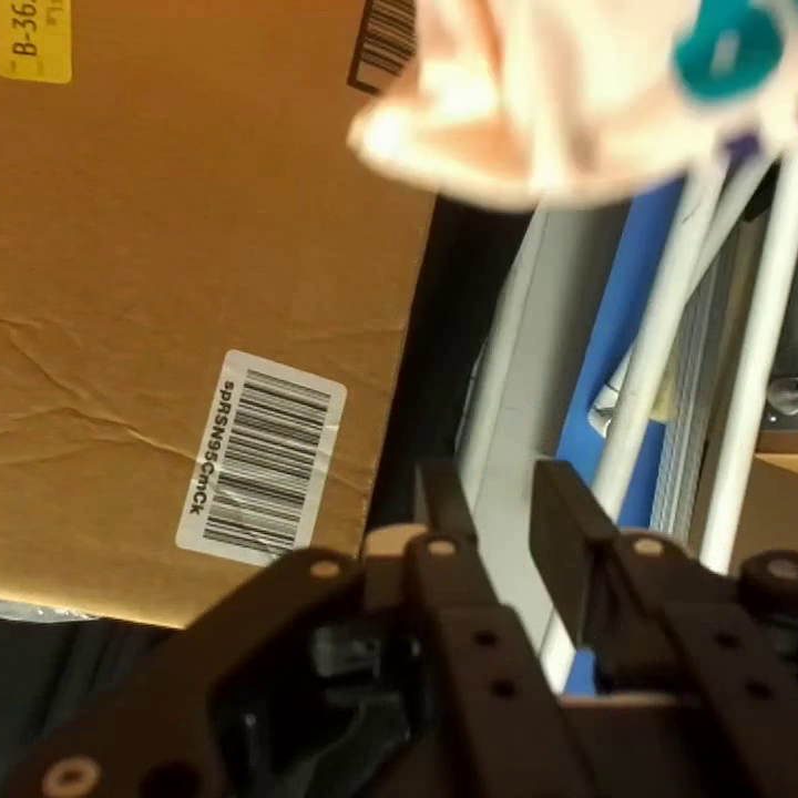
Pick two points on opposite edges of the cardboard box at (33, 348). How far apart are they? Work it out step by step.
Physical span ≈ 18.3 cm
Endpoints: (33, 82), (33, 601)
Apparent span = 601 − 82 = 519 px
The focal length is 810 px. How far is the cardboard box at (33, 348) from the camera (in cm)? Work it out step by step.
Depth = focal length × physical span / apparent span = 810 × 18.3 / 519 = 28.6 cm
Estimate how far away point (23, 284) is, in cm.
28.5
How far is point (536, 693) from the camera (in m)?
0.088
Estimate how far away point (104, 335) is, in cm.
29.3
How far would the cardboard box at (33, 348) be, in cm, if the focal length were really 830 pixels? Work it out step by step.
Depth = focal length × physical span / apparent span = 830 × 18.3 / 519 = 29.3 cm
